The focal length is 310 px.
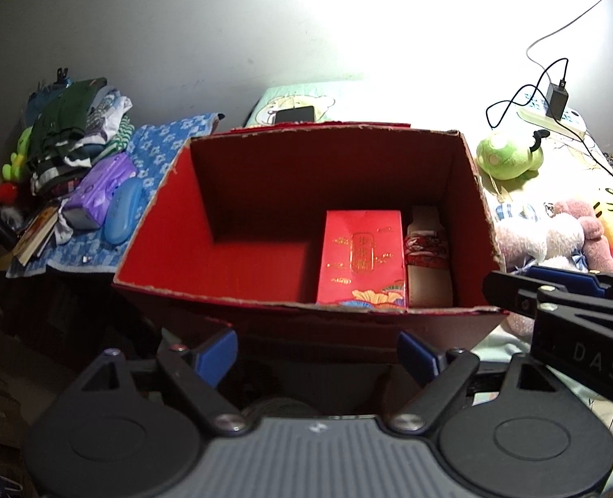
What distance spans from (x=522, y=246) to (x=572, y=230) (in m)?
0.082

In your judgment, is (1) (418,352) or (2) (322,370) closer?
(1) (418,352)

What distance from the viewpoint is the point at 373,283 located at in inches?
10.61

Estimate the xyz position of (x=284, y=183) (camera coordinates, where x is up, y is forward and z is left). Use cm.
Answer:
(7.5, 34.8, 2.6)

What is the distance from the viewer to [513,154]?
340 mm

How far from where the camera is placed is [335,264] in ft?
0.943

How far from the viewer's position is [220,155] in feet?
1.066

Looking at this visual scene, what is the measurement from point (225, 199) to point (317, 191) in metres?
0.118

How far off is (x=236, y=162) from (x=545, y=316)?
0.322 m

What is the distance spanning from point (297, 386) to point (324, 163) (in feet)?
0.745

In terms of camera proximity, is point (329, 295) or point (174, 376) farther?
point (329, 295)

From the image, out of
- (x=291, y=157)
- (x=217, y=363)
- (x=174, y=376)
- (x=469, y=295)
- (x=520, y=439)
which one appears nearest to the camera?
(x=520, y=439)

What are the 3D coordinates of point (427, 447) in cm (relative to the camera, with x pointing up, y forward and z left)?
(-4.1, 5.0, -2.4)

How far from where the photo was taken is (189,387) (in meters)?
0.073

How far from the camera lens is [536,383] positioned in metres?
0.067

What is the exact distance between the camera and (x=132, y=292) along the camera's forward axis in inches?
8.40

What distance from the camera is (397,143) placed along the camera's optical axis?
28.0 cm
